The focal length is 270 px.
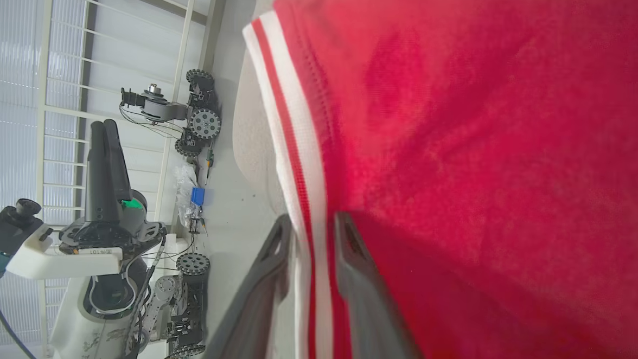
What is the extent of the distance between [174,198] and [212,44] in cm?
129.1

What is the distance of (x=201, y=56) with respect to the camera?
2.030m

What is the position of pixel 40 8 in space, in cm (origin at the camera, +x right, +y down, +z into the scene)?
(-174.4, -107.3, 149.0)

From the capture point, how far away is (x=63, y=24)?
1.581 m

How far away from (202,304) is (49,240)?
5.392 feet

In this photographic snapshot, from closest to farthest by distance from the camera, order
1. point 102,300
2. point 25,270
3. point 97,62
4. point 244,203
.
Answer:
point 25,270 → point 102,300 → point 244,203 → point 97,62

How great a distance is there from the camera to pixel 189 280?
5.095ft

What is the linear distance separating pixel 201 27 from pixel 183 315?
6.531 feet

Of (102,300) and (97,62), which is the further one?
(97,62)

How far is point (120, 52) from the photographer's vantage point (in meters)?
1.809

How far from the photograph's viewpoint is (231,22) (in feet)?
5.937

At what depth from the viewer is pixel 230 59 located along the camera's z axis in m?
1.746

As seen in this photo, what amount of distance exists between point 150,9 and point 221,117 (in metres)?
0.927

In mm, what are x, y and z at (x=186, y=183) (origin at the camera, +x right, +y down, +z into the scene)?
(-1021, 27, 2022)

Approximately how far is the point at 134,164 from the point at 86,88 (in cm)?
62.2

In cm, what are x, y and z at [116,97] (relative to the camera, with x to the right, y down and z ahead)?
(-152.8, -61.9, 192.2)

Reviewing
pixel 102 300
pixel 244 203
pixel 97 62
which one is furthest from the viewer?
pixel 97 62

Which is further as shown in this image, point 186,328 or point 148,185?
point 148,185

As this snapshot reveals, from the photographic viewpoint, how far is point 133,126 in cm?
195.6

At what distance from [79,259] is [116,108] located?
7.542ft

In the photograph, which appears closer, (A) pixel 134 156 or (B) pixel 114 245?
(B) pixel 114 245

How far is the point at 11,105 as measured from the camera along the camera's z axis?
1.584m

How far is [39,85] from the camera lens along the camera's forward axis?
5.422ft
